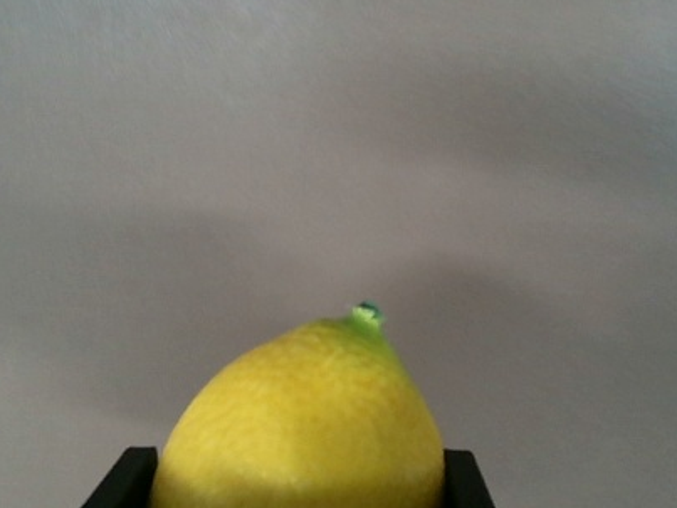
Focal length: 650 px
Q: Out of the surface at (140, 17) and the surface at (27, 338), which is closer in?
A: The surface at (140, 17).
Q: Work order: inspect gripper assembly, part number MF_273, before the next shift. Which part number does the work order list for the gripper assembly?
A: The work order lists part number MF_273.
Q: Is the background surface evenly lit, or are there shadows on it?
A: The background surface has soft, blurry shadows on it.
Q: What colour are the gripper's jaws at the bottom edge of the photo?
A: The gripper's jaws are black.
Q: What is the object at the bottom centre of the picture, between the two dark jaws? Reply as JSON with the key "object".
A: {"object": "lemon"}
Q: At what distance from the camera does the surface at (434, 189) appear?
A: Approx. 213 mm.
Q: What's the z-distance of the lemon @ (303, 485) from the camera?
A: Approx. 125 mm.
